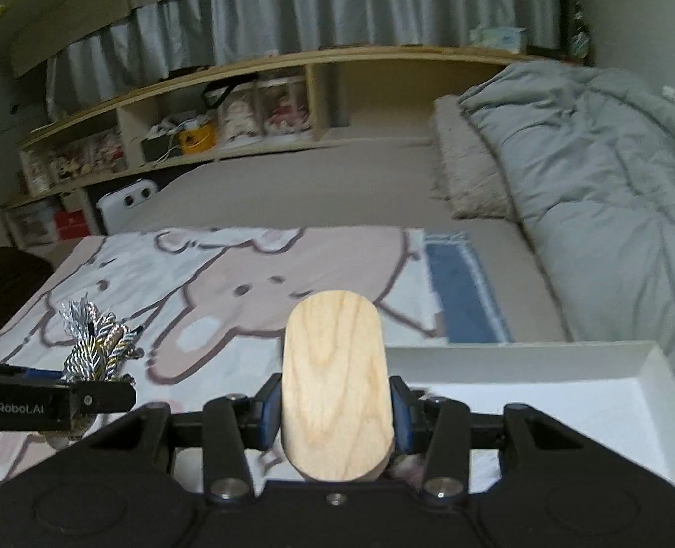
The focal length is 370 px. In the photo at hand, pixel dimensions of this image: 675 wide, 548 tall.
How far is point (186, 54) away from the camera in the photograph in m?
1.240

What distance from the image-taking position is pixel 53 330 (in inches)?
17.38

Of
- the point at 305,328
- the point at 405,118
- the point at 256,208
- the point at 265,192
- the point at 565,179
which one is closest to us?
the point at 305,328

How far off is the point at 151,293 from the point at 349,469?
513 millimetres

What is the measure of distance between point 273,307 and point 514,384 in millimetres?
304

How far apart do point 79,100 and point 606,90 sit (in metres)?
2.008

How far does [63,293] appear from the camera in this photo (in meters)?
0.524

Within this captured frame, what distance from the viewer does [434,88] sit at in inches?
44.87

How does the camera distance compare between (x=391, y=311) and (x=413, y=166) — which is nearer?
(x=391, y=311)

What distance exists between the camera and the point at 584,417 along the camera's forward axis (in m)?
0.264

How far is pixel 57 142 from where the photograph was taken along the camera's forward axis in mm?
1259

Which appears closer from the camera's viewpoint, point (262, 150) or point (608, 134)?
point (608, 134)

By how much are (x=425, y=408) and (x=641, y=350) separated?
0.329 m

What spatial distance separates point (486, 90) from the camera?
2.082 ft

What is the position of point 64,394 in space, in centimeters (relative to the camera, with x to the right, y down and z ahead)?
(-10.8, 4.6, 10.9)

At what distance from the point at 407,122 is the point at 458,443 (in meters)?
1.304

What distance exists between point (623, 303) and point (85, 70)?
201.4 centimetres

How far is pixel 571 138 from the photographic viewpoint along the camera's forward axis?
0.525m

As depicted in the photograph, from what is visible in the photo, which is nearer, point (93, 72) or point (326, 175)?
point (326, 175)

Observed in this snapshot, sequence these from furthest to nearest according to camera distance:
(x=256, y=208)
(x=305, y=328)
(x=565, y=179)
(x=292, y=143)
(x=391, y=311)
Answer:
(x=292, y=143) > (x=256, y=208) > (x=565, y=179) > (x=391, y=311) > (x=305, y=328)

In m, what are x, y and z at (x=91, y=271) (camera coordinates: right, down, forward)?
(-0.466, -0.010, 0.579)

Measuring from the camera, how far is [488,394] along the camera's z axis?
0.311m

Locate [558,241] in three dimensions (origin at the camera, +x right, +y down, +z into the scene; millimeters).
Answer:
(313, -50, 452)
